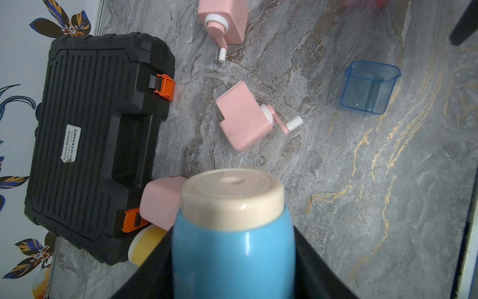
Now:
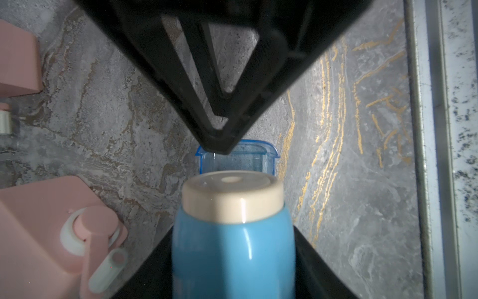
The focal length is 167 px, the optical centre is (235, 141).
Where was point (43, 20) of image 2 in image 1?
[253, 5]
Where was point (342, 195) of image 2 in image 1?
[422, 138]
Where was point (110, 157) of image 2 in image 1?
[272, 86]
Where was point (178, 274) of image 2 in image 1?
on the gripper
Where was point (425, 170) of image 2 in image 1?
out of view
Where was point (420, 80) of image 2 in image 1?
out of view
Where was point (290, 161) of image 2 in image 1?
[389, 110]
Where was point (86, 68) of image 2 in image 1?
[271, 35]
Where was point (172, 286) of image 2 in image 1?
on the gripper
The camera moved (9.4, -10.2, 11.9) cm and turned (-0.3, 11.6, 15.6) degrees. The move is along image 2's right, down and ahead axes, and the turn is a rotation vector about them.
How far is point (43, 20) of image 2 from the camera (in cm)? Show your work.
Match in image 1: (253, 5)
Lens distortion: small, but non-square pixels can throw off triangulation
Depth ≈ 15.5 cm
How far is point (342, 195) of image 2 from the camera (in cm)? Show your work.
Match in image 1: (422, 138)
Lens distortion: small
Without the rotation = (422, 138) rotated by (0.3, -11.6, -15.6) degrees = (353, 100)
Shift in y = 100 − 195 = -95 px
Pixels from centre = 100 − 141 = -41 px
Depth = (focal length × move down − pixels from centre × move ahead) ÷ shift = (167 × (-10.2) − (-41) × 11.9) ÷ (-95) = (-1703.4 − (-487.9)) ÷ (-95) = -1215.5 ÷ (-95) = 12.8 cm
